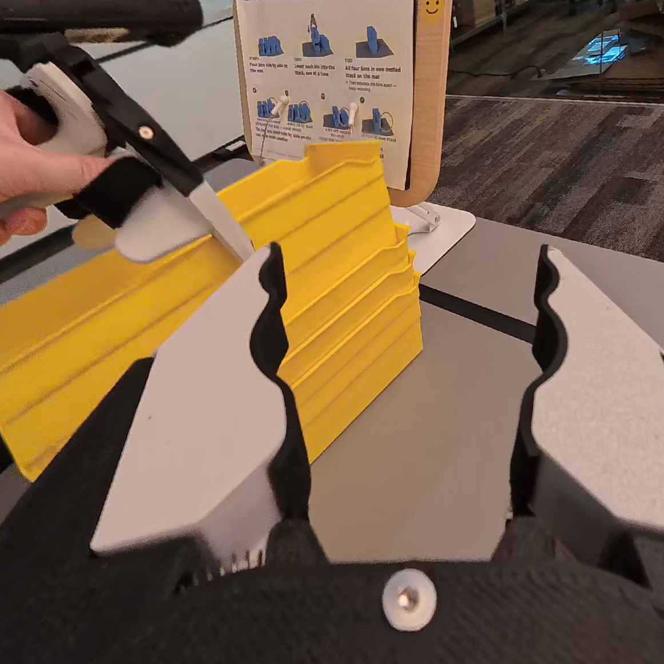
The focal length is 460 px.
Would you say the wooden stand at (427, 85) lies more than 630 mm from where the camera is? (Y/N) N
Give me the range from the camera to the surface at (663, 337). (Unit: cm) Approx. 39.6 cm
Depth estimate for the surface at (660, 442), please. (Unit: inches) Approx. 2.6 in
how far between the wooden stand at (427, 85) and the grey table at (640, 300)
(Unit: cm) Approx. 31.0 cm
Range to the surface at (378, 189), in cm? Approx. 35.4 cm
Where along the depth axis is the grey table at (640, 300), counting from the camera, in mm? Approx. 433 mm
